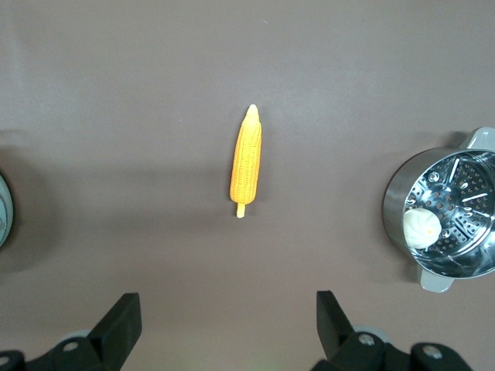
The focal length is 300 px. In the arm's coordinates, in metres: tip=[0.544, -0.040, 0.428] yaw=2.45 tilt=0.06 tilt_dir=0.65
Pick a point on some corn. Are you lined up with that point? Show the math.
Corn: at (243, 182)
Spot straight below the gripper: (244, 182)
Gap right in the image ≈ -0.001 m
Gap up in the image ≈ 0.002 m
Image right, in the arm's axes = (cos(yaw), sin(yaw)) = (cos(2.45), sin(2.45)) = (-0.770, 0.638)
Image up, in the arm's axes = (-sin(yaw), cos(yaw)) = (-0.638, -0.770)
Move = gap right · image right + gap up · image up = -0.001 · (-0.770, 0.638) + 0.002 · (-0.638, -0.770) = (-0.001, -0.002) m
New position = tip + move = (0.544, -0.040) + (-0.001, -0.002) = (0.543, -0.042) m
Distance to move = √((-0.001)² + (-0.002)²) = 0.002 m
Lined up (within 0.02 m)? 0.002 < 0.02, so yes
